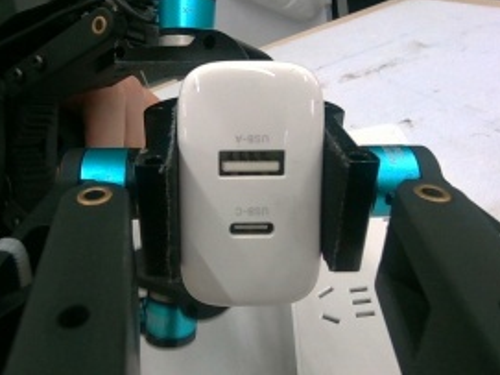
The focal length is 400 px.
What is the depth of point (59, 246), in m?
0.062
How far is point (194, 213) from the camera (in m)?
0.092
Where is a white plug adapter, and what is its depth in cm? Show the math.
Position in the image: (250, 120)
Edge pixels: (250, 61), (250, 303)
Span in pixels = 303 - 61 = 242 px
Real span ≈ 5.5 cm
Distance from the camera = focal length · real span / span in pixels = 400 · 5.5 / 242 = 9.1 cm
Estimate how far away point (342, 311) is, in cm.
17.1
